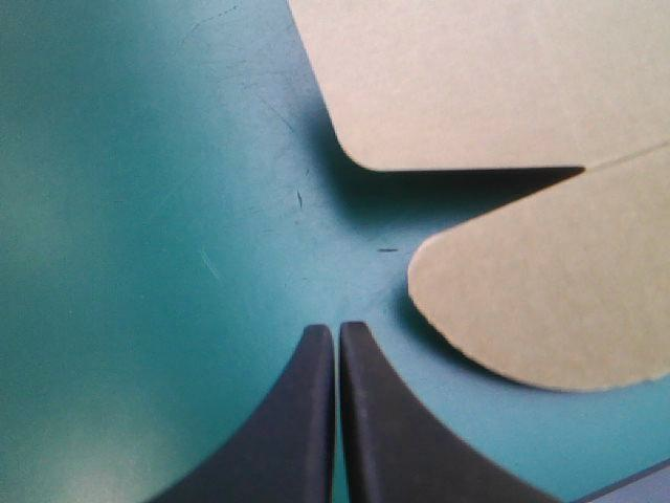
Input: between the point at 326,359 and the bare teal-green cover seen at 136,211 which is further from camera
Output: bare teal-green cover seen at 136,211
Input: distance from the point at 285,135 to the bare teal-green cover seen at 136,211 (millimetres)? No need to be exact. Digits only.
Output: 83
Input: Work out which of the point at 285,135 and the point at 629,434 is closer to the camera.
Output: point at 629,434
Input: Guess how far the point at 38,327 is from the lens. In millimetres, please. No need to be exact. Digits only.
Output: 239
